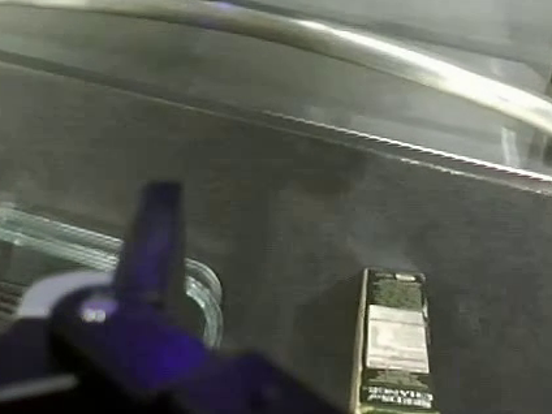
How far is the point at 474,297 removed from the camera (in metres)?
0.581

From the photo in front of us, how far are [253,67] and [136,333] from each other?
0.554 metres

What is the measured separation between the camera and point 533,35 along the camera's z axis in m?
1.408

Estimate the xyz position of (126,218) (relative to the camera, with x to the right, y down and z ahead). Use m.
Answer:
(-0.092, 0.006, 0.594)

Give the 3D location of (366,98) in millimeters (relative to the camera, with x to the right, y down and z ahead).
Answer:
(61, -74, 644)

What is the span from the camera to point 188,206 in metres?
0.588

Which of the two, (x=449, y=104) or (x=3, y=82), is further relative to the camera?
(x=449, y=104)

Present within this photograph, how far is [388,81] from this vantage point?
0.650m

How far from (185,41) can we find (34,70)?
0.121m

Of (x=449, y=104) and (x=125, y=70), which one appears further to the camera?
(x=449, y=104)

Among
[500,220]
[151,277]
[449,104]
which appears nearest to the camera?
[151,277]

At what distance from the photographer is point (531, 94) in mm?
637

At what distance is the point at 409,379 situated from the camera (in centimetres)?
44.0

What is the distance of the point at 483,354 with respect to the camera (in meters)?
0.590

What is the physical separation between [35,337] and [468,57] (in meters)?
1.352

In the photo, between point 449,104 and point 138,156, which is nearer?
point 138,156

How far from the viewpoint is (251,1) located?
1448mm

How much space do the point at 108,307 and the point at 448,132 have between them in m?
0.529

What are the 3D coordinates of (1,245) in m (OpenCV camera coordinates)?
(-0.165, 0.023, 0.578)

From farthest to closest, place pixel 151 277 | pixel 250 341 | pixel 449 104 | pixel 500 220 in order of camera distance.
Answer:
1. pixel 449 104
2. pixel 250 341
3. pixel 500 220
4. pixel 151 277

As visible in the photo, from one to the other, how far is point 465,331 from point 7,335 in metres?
0.493

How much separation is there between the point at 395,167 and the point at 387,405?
187 mm

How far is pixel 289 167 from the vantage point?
0.573 m
